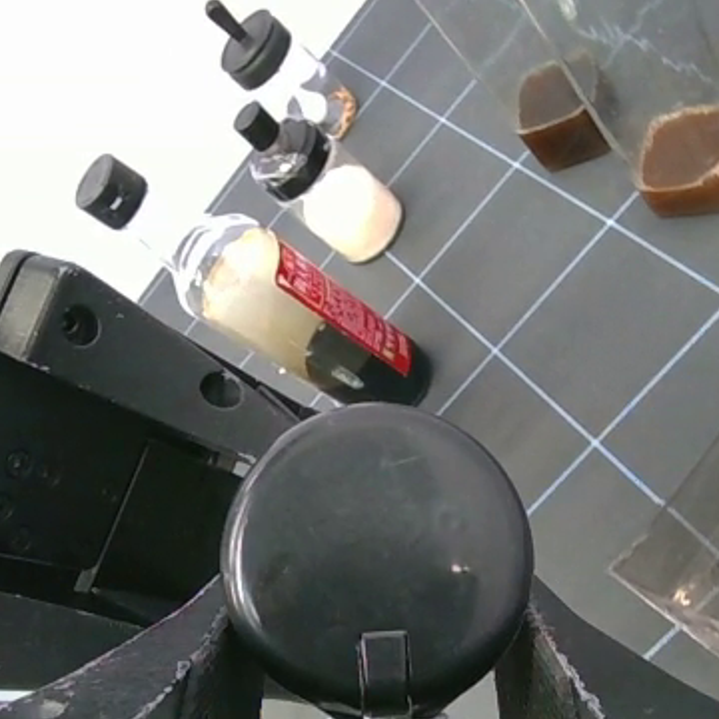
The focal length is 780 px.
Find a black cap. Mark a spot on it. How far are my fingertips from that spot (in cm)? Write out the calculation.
Where the fingertips would meet: at (383, 565), depth ≈ 14.9 cm
Black cap: at (376, 562), depth ≈ 9.9 cm
Ahead = object depth - fingertip depth = 9.9 - 14.9 = -5.0 cm
Right of the fingertips ≈ 0.0 cm
Down from the fingertips ≈ -0.6 cm
Distance = √(ahead² + right² + down²) = √((-5.0)² + 0.0² + (-0.6)²) = 5.0 cm
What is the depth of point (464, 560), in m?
0.099
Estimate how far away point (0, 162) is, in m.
0.737
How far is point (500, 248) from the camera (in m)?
0.544
